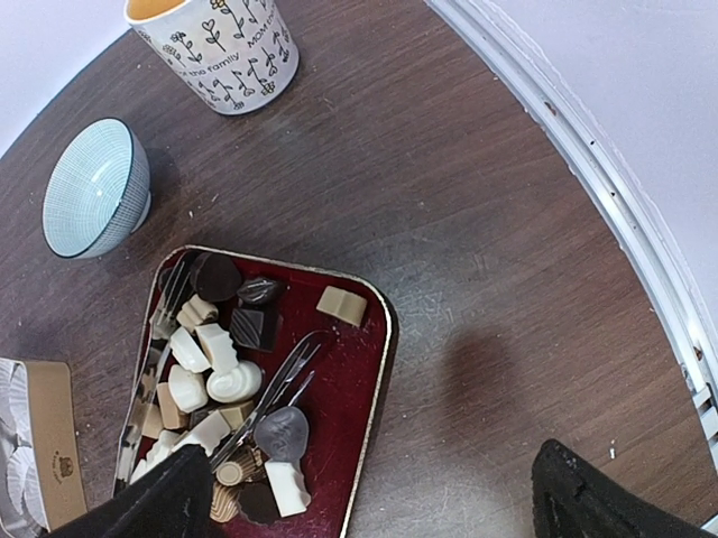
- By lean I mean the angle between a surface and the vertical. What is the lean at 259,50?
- about 2°
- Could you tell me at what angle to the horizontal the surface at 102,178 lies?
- about 28°
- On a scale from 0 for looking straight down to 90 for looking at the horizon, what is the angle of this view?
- about 16°
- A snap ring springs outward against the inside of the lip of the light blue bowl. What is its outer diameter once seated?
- about 105 millimeters
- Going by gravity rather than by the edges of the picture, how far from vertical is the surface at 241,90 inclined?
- about 1°
